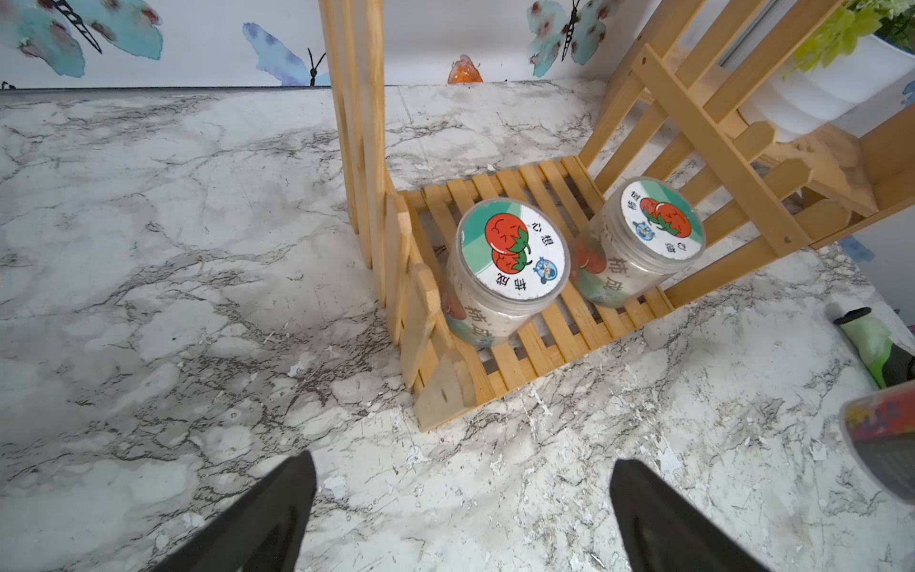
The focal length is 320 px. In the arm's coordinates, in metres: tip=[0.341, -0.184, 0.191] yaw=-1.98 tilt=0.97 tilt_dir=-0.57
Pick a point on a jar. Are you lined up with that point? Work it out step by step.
Jar: at (506, 270)
Spot straight below the gripper: (411, 472)
Gap right in the image ≈ 0.044 m
Gap up in the image ≈ 0.109 m
Image right, in the arm's axes = (cos(yaw), sin(yaw)) = (cos(-1.98), sin(-1.98)) = (-0.398, -0.917)
Image up, in the arm's axes = (-sin(yaw), cos(yaw)) = (0.917, -0.398)
Move = gap right · image right + gap up · image up = 0.044 · (-0.398, -0.917) + 0.109 · (0.917, -0.398) = (0.082, -0.084) m
Goal = tip + move = (0.341, -0.184) + (0.082, -0.084) = (0.423, -0.268) m
Length of the move = √(0.082² + (-0.084)²) = 0.117 m
Lined up (within 0.02 m)? 0.117 ≥ 0.02, so no
